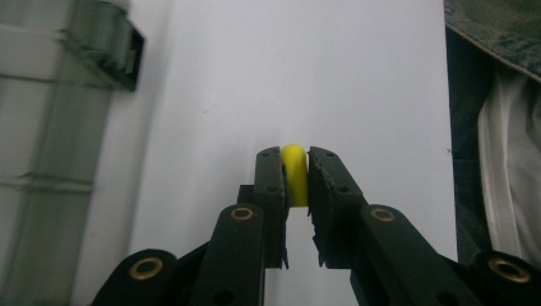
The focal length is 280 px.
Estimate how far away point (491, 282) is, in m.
0.051
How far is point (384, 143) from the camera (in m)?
0.147
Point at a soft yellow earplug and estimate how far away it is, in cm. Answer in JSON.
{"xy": [294, 154], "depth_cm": 10.1}
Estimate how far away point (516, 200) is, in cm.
22.3
